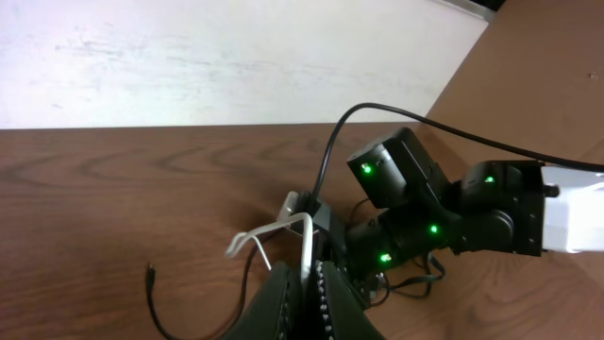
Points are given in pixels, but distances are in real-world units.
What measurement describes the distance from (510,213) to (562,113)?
0.74 m

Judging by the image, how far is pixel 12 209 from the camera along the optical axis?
0.38 metres

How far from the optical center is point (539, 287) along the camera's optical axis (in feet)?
2.16

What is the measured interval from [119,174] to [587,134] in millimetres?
1016

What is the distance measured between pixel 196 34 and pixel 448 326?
635 mm

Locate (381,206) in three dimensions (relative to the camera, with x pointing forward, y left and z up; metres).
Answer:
(0.303, -0.076, -0.035)

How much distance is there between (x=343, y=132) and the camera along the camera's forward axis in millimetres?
835

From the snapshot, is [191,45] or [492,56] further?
[492,56]

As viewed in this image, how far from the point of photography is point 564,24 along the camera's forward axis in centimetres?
74.9

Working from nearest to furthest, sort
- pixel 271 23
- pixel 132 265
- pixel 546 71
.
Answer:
1. pixel 132 265
2. pixel 271 23
3. pixel 546 71

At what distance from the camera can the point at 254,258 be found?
459 mm

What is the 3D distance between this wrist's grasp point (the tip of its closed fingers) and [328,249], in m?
0.24

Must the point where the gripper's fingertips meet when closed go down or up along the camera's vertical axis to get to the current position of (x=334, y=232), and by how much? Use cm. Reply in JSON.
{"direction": "down", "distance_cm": 3.5}

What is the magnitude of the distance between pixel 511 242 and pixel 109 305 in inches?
16.28

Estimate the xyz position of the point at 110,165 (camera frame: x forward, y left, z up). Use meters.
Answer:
(0.484, 0.308, 0.007)

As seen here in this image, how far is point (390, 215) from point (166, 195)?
1.143 ft

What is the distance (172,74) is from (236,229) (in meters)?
0.29

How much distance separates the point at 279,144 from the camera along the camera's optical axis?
689 millimetres

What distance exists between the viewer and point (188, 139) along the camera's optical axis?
593 mm

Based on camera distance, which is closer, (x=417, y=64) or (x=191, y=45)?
(x=191, y=45)

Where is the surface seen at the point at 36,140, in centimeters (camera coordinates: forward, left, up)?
(46.7, 41.3, 4.6)

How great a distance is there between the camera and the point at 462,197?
10.57 inches

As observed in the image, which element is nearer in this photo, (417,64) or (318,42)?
(318,42)

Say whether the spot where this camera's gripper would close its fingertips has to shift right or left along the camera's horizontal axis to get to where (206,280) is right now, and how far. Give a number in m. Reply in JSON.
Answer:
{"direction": "left", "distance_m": 0.131}

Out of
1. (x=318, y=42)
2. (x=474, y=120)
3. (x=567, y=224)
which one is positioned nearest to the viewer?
(x=567, y=224)

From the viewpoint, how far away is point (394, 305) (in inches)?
19.32

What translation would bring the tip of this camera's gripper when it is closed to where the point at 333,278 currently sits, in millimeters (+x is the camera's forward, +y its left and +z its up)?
(-15, -9, 6)
